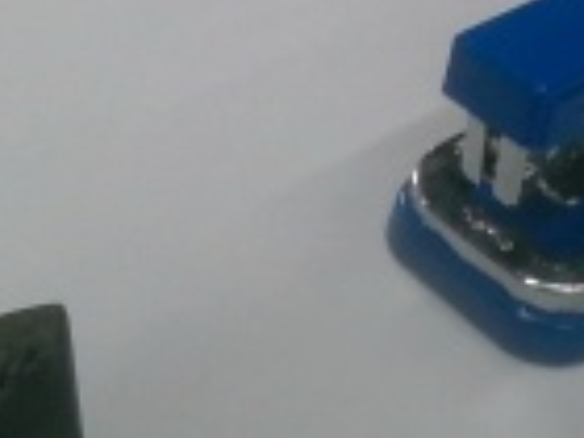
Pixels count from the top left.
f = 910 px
Query: Could you estimate how far the spot at pixel (302, 22) is from the camera, in inches? Answer in a sentence.
Result: It's about 10.6 inches away.
Query: Could you estimate how far the spot at pixel (252, 385) is from the camera, in inches? Answer in a sentence.
Result: It's about 7.0 inches away.
Query: Could you estimate how far the spot at pixel (135, 35) is from the camera, in inches? Answer in a sentence.
Result: It's about 10.6 inches away.
Query: Could you estimate how far the spot at pixel (219, 269) is from the camera, in inches? Answer in a sentence.
Result: It's about 7.9 inches away.
Query: Could you estimate how far the spot at pixel (85, 81) is from the camera, in inches? Answer in a sentence.
Result: It's about 10.1 inches away.
Query: Could you estimate how far the spot at pixel (394, 93) is from the camera, in inches? Answer in a sentence.
Result: It's about 9.5 inches away.
